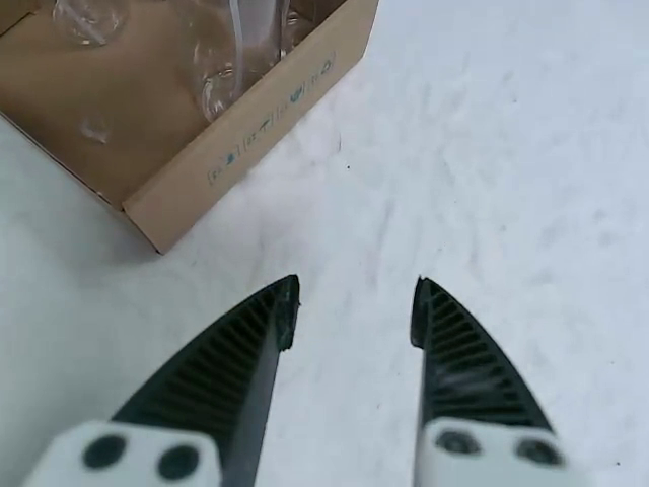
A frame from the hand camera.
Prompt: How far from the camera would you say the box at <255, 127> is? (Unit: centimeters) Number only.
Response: 20.2

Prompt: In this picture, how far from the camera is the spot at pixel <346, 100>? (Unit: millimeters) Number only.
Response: 252

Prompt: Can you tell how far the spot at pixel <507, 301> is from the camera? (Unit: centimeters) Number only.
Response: 22.1

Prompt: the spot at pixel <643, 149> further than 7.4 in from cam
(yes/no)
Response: yes

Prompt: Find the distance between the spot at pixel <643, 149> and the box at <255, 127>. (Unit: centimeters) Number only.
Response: 21.4

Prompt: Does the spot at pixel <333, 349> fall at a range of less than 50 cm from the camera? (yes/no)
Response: yes

